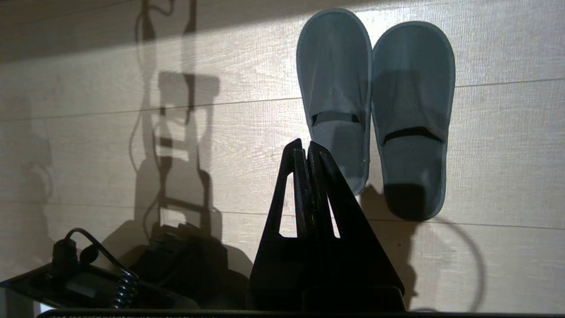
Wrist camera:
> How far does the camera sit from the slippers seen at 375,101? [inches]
About 15.7 inches.
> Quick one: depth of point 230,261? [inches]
About 21.6 inches.
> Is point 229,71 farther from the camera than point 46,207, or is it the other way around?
Point 46,207.
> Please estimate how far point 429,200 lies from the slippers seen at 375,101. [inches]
About 6.3 inches.
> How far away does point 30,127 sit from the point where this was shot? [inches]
About 25.2 inches.
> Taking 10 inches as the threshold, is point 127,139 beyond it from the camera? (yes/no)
Yes.
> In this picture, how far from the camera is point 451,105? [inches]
About 15.5 inches.
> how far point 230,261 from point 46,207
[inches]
About 19.1 inches.
